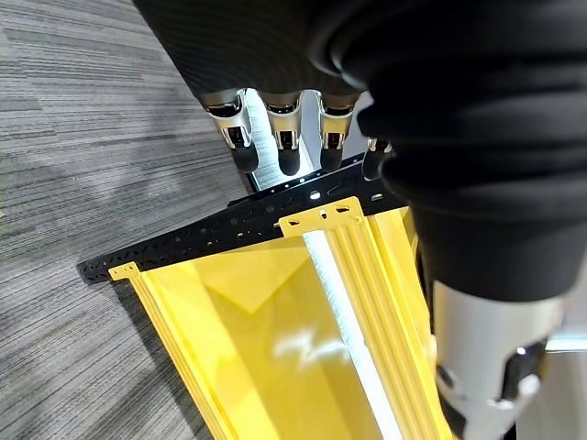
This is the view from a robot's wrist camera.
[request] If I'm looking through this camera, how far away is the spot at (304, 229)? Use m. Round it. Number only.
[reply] 0.29
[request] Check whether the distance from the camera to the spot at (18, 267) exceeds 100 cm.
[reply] no
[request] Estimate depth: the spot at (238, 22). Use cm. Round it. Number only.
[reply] 7
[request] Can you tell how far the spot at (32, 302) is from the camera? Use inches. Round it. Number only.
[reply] 20
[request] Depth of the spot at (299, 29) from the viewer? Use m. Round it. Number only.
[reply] 0.06
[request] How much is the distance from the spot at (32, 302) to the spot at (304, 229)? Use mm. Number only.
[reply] 543
